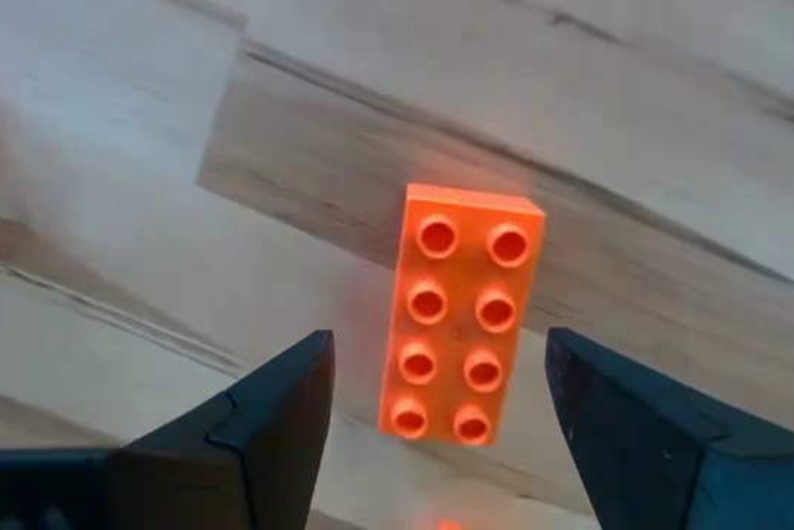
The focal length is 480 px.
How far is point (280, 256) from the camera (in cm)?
13.3
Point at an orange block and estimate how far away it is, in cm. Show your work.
Position in the image: (471, 233)
Edge pixels: (393, 308), (520, 326)
Apparent size = sqrt((520 - 393)^2 + (326 - 308)^2) = 128 px
Actual size ≈ 3.0 cm
Depth = focal length * actual size / apparent size = 480 * 3.0 / 128 = 11.2 cm
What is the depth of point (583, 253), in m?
0.131
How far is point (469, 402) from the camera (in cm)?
11.7
